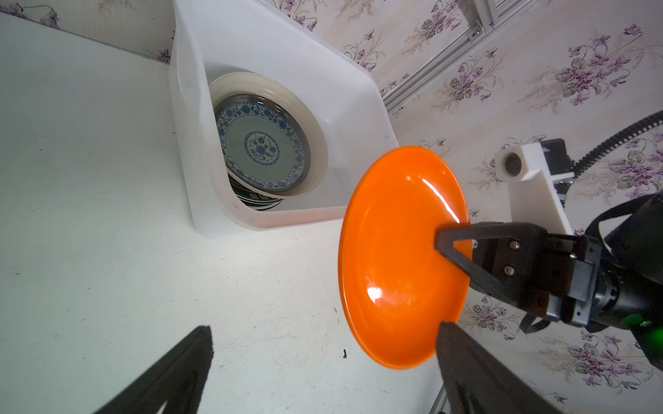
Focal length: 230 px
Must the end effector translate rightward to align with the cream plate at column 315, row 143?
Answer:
nope
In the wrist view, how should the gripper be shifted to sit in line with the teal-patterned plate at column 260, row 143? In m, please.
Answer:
0.096 left, 0.007 up
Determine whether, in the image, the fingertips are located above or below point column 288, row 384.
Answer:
above
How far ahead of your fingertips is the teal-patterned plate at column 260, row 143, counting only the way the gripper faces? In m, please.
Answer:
0.290
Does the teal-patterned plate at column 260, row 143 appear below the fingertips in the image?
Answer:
nope
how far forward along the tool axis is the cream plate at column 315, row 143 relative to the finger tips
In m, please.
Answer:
0.351
